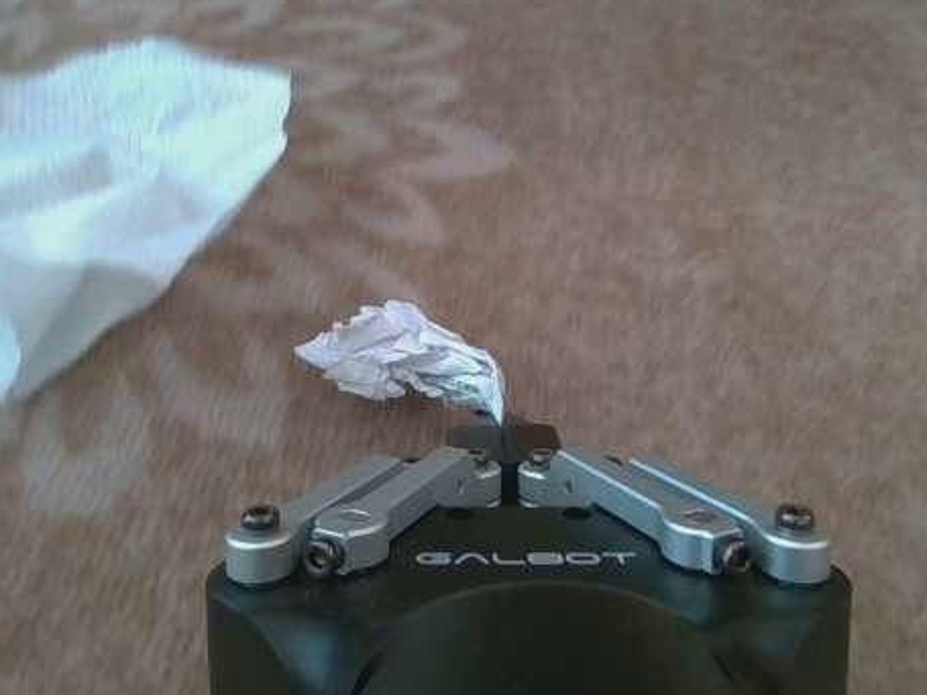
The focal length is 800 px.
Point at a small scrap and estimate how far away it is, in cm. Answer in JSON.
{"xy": [398, 351], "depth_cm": 22.6}
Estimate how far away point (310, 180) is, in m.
0.312
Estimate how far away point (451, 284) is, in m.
0.279
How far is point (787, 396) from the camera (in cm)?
25.6
